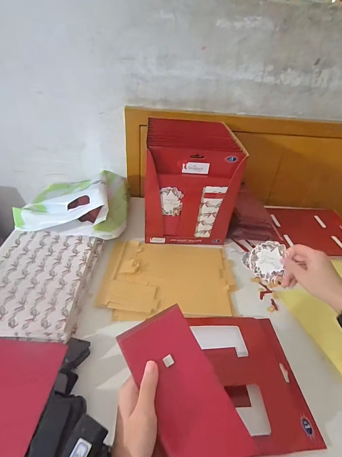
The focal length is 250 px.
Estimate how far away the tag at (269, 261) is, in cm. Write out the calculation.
Opposite edges: (267, 241), (267, 281)
Actual size ~ 7.1 cm
Apparent size = 281 - 241 = 40 px
Distance from the camera = focal length * actual size / apparent size = 250 * 7.1 / 40 = 44.4 cm
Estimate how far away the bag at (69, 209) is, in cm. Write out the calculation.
Opposite edges: (12, 209), (126, 221)
Actual size ~ 28.8 cm
Apparent size = sqrt((126 - 12)**2 + (221 - 209)**2) = 115 px
Distance from the camera = focal length * actual size / apparent size = 250 * 28.8 / 115 = 62.6 cm
